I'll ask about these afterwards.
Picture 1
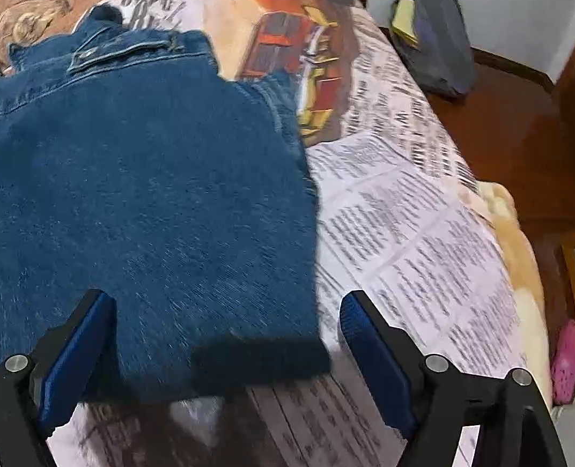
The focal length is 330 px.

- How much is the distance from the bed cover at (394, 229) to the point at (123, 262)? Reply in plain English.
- Taking depth into account, the bed cover at (394, 229) and the point at (123, 262) are 13.9 centimeters apart.
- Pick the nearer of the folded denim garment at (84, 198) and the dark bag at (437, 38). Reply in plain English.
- Comparing how far the folded denim garment at (84, 198) and the dark bag at (437, 38) are from the camera, the nearer is the folded denim garment.
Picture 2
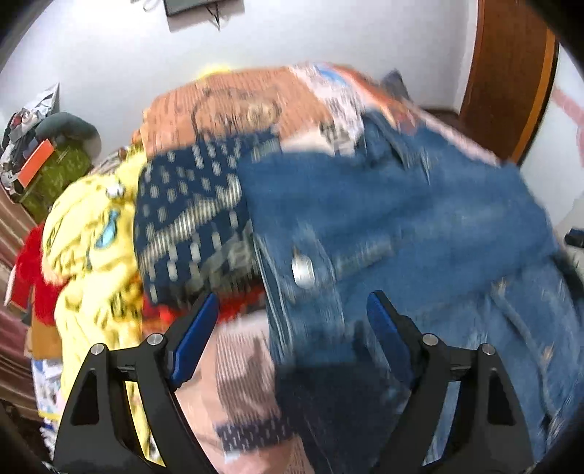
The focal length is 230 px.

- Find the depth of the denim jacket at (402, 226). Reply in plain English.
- The denim jacket at (402, 226) lies at roughly 21.4 centimeters from the camera.
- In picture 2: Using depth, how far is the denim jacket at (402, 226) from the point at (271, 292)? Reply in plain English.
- The direct distance between the denim jacket at (402, 226) and the point at (271, 292) works out to 14.7 centimeters.
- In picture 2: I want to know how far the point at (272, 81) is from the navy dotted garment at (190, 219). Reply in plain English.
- The distance of the point at (272, 81) from the navy dotted garment at (190, 219) is about 53.6 centimeters.
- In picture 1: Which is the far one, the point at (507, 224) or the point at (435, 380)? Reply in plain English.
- Out of the point at (507, 224) and the point at (435, 380), the one further from the camera is the point at (507, 224).
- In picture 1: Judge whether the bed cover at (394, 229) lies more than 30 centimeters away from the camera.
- nope
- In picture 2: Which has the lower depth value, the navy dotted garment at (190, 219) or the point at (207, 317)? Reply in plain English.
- Of the navy dotted garment at (190, 219) and the point at (207, 317), the lower depth value goes to the point at (207, 317).
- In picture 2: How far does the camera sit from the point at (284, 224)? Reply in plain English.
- The estimated depth of the point at (284, 224) from the camera is 20.1 centimeters.
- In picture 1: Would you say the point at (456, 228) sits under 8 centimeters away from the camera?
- nope
